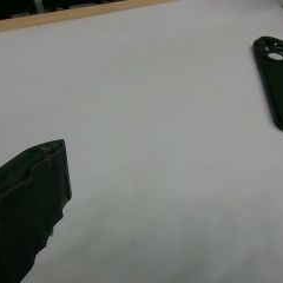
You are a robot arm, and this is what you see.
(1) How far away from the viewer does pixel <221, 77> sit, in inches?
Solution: 10.4 in
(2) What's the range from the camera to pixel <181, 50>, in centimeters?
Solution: 30.6 cm
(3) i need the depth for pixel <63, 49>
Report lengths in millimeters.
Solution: 308 mm
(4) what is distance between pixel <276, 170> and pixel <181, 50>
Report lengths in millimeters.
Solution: 191 mm
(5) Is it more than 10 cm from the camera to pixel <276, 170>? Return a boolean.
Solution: true
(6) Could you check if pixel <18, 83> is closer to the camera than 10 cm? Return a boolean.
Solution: false
